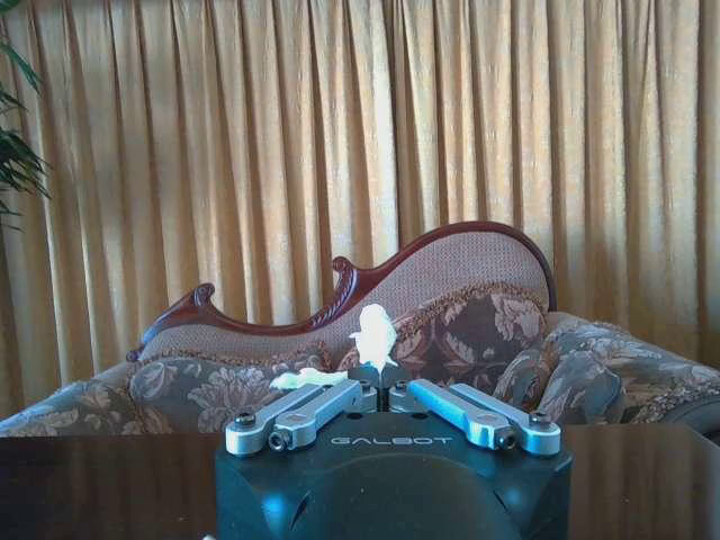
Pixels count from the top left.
Identify the one closer to the camera: pixel <228, 378> or pixel <264, 18>.
Pixel <228, 378>.
what is distance of pixel <54, 279> to the camera
2.35 meters.
So how far away from us is pixel <288, 322> in this picture?
2.28 meters.
